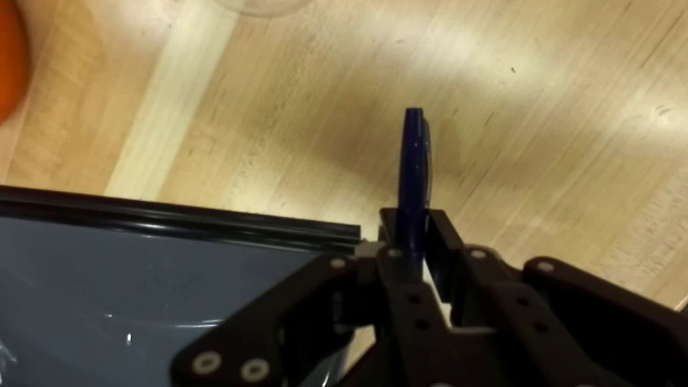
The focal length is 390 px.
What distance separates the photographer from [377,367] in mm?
83

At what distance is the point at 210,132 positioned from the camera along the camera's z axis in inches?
7.81

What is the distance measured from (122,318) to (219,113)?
130 mm

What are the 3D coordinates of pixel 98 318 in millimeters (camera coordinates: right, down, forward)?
(-139, 71, 224)

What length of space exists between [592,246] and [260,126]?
0.17m

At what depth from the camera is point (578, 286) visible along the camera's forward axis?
109 millimetres

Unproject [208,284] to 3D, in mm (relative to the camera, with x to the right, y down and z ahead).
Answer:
(-73, 49, 212)

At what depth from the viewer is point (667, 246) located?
0.19 m

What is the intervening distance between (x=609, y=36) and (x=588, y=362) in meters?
0.15

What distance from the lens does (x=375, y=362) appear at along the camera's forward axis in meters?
0.09

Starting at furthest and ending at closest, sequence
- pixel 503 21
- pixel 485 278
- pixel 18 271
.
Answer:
pixel 18 271
pixel 503 21
pixel 485 278

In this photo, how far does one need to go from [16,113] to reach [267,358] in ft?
0.70

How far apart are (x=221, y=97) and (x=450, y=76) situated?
11.0 cm

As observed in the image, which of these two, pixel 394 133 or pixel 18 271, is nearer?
pixel 394 133

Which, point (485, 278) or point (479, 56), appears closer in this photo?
point (485, 278)

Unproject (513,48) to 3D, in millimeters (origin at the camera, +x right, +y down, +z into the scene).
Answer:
(75, -64, 175)

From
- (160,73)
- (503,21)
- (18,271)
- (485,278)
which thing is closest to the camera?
(485,278)

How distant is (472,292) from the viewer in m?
0.11

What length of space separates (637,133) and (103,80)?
0.26m

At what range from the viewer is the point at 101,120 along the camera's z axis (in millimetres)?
203

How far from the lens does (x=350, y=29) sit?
0.18 m

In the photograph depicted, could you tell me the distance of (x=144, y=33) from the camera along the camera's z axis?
0.19 meters
